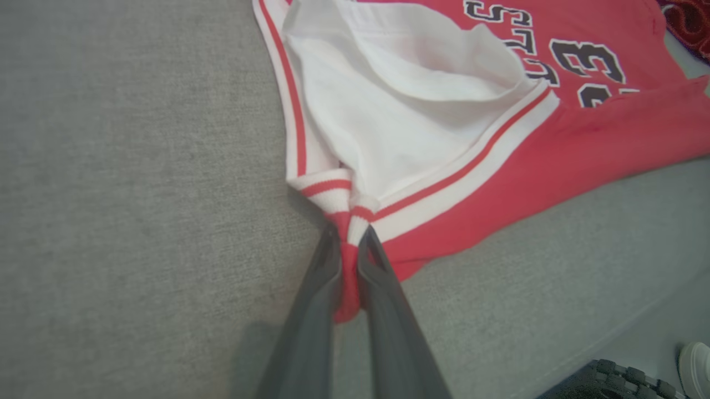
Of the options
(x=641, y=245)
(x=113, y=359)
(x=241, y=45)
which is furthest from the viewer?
(x=641, y=245)

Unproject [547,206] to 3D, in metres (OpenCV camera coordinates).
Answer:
(0.110, 0.007, 0.152)

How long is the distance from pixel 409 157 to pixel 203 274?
0.10 metres

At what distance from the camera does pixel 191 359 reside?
92 millimetres

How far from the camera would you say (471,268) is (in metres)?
0.13

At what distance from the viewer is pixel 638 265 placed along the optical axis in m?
0.16

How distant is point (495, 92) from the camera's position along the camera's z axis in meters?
0.15

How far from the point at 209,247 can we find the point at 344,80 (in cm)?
9.6

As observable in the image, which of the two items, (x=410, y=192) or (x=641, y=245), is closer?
(x=410, y=192)

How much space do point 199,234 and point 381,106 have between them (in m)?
0.10

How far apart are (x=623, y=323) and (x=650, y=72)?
226 mm

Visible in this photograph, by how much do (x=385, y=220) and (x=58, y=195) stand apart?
4.79 inches

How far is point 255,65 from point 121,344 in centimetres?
12.4

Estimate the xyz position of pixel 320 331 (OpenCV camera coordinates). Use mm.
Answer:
(-7, 31, 62)

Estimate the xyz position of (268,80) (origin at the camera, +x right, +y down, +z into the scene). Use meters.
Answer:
(-0.040, -0.054, 0.129)

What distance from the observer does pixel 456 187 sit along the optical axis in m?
0.14

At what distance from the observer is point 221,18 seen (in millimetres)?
139

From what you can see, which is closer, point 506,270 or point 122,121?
point 122,121

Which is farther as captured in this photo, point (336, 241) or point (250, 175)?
point (250, 175)

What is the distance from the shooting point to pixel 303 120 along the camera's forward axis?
12.5 cm

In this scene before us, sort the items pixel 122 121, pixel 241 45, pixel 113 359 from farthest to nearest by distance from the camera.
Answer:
1. pixel 241 45
2. pixel 122 121
3. pixel 113 359

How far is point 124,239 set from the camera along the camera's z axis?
9.4 cm

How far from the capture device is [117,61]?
11.6 cm
